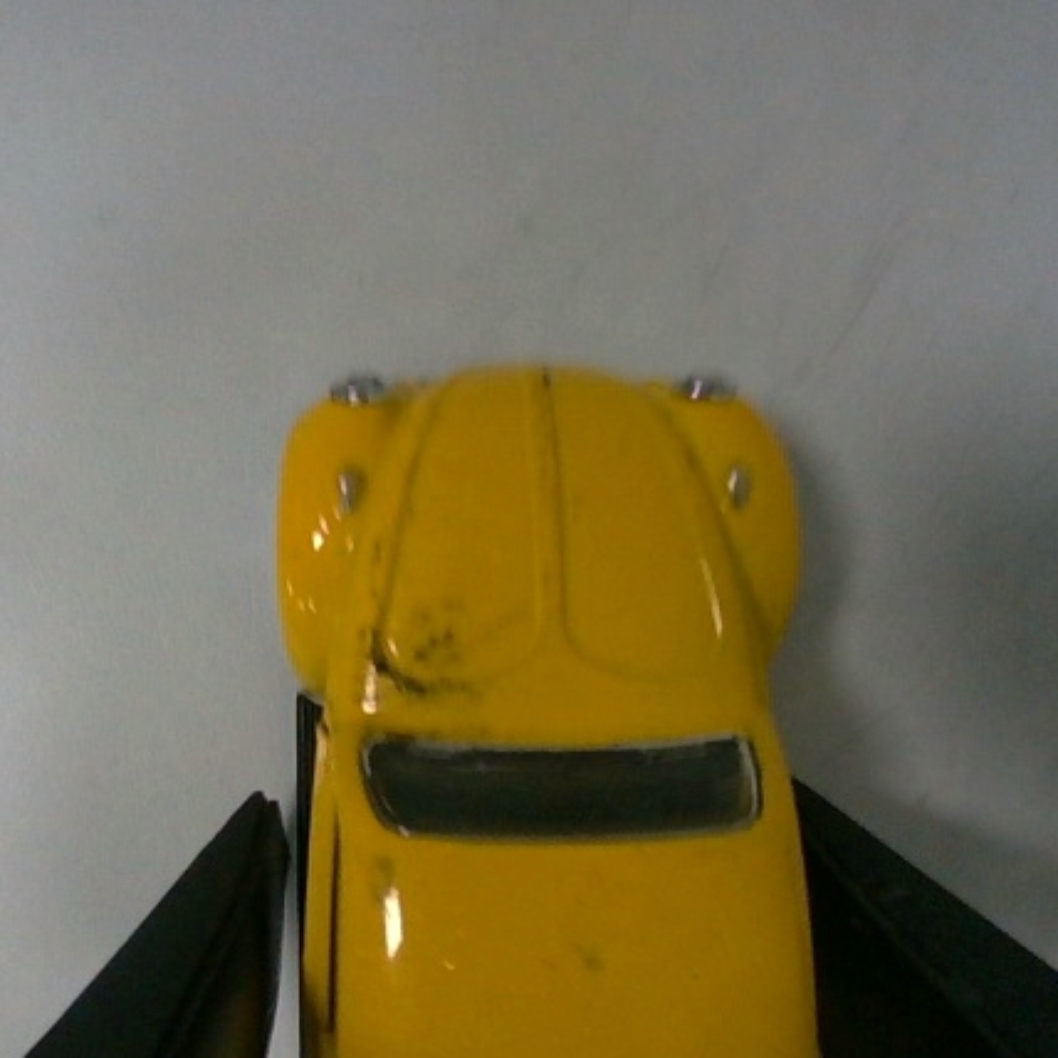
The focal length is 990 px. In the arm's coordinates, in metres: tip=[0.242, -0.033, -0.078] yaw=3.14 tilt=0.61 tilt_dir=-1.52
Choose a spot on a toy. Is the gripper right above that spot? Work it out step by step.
Toy: at (540, 559)
Spot straight below the gripper: (473, 806)
Offset right in the picture ≈ 0.005 m
Offset up in the picture ≈ 0.023 m
Picture right, in the arm's axes = (cos(yaw), sin(yaw)) = (cos(3.14), sin(3.14)) = (-1.000, 0.002)
Picture up, in the arm's axes = (-sin(yaw), cos(yaw)) = (-0.002, -1.000)
Move = offset right × picture right + offset up × picture up = 0.005 × (-1.000, 0.002) + 0.023 × (-0.002, -1.000) = (-0.005, -0.023) m
Target = tip + move = (0.242, -0.033) + (-0.005, -0.023) = (0.237, -0.056) m
Length of the move = √((-0.005)² + (-0.023)²) = 0.024 m
Lined up (within 0.02 m)? 0.024 ≥ 0.02, so no
